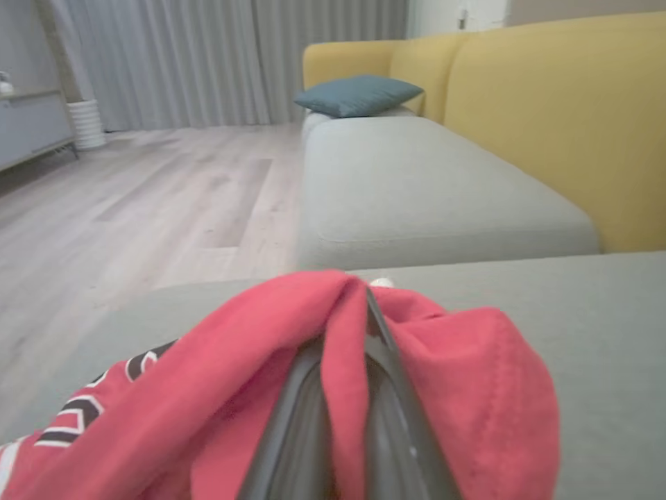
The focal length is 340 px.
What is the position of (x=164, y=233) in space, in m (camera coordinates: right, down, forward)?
(-0.684, -0.066, 1.396)

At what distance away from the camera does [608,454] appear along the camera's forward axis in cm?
20.1

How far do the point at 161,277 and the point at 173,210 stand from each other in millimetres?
605

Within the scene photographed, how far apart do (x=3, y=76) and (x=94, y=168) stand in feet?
2.701

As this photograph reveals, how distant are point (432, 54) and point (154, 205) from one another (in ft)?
4.949

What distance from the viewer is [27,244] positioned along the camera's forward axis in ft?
4.491

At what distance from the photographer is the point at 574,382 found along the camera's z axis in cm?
24.9

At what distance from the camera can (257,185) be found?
1.875m

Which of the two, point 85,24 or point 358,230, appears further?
point 85,24

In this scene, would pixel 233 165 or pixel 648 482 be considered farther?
pixel 233 165

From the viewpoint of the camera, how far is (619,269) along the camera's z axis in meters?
0.390

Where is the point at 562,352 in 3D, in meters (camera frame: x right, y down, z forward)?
(0.197, 0.087, 0.276)

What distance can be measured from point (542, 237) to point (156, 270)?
1.127 metres

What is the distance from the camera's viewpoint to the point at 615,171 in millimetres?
602

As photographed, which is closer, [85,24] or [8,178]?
[8,178]

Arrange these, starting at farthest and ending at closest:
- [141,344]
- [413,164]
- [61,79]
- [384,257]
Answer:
[61,79] → [413,164] → [384,257] → [141,344]

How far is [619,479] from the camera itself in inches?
7.40

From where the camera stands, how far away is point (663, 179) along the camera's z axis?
1.711 feet

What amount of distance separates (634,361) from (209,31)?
12.516 ft

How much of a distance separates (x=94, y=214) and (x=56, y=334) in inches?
35.39

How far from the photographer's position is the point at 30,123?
83.23 inches

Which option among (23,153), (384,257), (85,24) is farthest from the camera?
(85,24)

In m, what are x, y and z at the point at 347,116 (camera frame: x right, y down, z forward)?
(0.064, -0.589, 1.517)
